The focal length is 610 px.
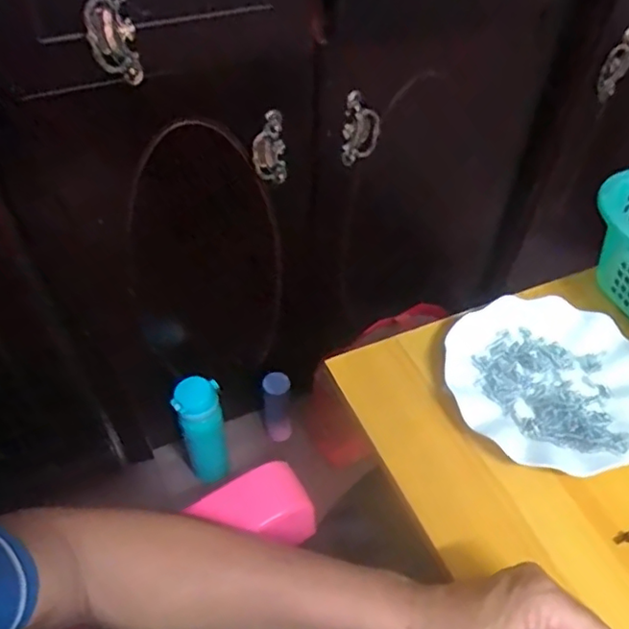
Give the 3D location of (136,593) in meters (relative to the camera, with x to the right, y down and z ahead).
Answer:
(-0.106, 0.167, 0.351)

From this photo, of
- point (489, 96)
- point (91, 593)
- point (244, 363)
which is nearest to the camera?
point (91, 593)

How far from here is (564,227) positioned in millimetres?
989

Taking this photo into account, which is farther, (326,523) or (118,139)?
(118,139)

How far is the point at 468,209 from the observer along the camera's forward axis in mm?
978

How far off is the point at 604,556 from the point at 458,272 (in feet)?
2.162

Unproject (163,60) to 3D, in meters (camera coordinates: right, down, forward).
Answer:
(-0.135, -0.225, 0.590)

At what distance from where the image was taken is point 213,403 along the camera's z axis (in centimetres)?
85.2

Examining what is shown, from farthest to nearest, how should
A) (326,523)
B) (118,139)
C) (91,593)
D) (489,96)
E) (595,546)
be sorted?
(489,96) → (118,139) → (326,523) → (595,546) → (91,593)

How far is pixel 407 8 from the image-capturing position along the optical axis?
713mm

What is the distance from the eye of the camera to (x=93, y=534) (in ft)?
1.185

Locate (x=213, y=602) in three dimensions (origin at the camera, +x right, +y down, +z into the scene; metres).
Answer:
(-0.062, 0.177, 0.358)

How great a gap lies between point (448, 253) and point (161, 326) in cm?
47.9

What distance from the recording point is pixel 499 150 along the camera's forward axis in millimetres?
918

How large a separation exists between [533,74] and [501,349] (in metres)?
0.470

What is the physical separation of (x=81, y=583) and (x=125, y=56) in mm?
437

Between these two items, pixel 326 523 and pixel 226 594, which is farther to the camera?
pixel 326 523

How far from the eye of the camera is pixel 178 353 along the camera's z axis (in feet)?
2.940

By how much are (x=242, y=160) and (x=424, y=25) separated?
0.261 meters

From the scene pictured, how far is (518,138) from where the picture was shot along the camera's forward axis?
2.986 feet

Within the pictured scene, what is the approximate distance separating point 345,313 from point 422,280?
14.2 centimetres

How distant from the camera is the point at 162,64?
1.950 feet

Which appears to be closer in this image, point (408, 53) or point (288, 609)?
point (288, 609)
